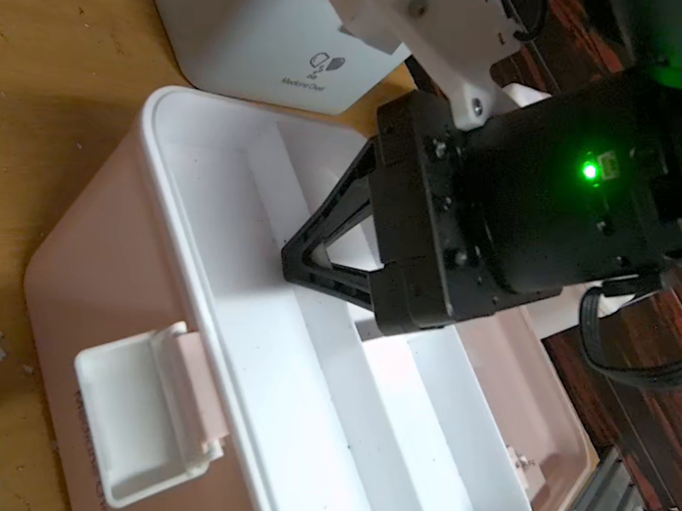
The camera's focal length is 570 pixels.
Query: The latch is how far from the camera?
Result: 0.172 m
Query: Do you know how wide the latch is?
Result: 0.038 m
